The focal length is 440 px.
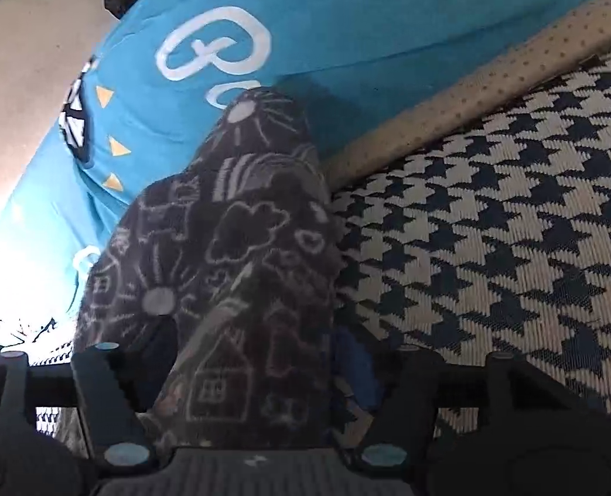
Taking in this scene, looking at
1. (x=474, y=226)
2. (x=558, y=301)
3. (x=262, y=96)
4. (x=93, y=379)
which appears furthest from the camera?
(x=262, y=96)

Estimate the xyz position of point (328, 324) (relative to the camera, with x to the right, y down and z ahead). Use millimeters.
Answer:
(10, 33, 186)

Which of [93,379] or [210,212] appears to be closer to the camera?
[93,379]

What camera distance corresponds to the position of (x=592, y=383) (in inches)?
4.22

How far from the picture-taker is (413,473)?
0.185 ft

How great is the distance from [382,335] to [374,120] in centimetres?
13.4

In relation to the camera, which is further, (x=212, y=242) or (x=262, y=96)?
(x=262, y=96)

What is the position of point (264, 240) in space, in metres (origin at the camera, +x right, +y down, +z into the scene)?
(-0.018, -0.003, 0.187)

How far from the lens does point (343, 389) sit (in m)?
0.175

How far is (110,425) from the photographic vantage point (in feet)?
0.202

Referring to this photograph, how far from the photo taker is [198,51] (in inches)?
10.22

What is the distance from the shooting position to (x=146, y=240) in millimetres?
215

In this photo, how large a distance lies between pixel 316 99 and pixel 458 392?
0.693 feet

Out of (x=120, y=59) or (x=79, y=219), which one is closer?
(x=120, y=59)

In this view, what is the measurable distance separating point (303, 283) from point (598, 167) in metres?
0.129

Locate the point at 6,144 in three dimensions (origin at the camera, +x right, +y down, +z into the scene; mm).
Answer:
(-945, -322, 1124)

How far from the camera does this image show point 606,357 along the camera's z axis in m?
0.108

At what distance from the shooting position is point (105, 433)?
0.059 m

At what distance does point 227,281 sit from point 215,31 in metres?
0.166

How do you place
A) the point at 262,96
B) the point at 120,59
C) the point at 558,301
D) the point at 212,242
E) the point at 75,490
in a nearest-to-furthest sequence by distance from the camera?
the point at 75,490 → the point at 558,301 → the point at 212,242 → the point at 262,96 → the point at 120,59

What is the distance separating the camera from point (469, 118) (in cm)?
20.7

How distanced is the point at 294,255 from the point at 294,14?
5.74 inches

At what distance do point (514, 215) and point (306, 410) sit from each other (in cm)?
11.0
